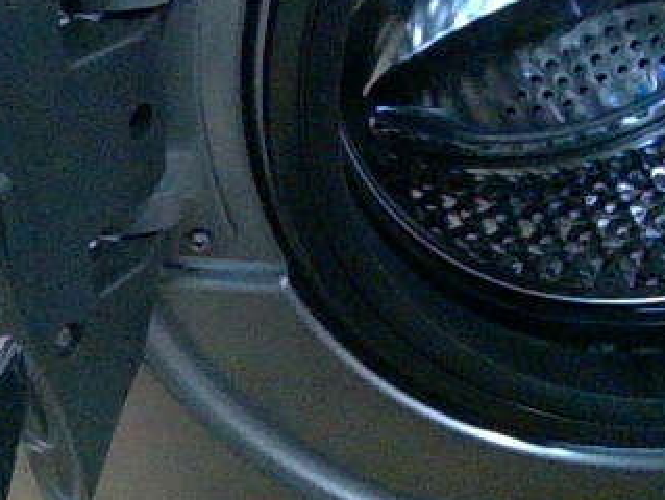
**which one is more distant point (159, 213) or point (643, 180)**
Point (643, 180)

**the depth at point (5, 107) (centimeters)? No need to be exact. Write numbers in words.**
Twenty-one centimetres

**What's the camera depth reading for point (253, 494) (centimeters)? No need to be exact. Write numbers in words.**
Forty-four centimetres

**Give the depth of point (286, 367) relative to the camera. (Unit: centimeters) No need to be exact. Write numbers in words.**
Forty centimetres

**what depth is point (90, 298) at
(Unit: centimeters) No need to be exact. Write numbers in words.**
Twenty-seven centimetres

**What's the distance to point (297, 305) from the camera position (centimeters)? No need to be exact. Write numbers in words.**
Thirty-eight centimetres

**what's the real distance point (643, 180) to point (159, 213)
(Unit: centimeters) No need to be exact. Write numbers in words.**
Forty-seven centimetres

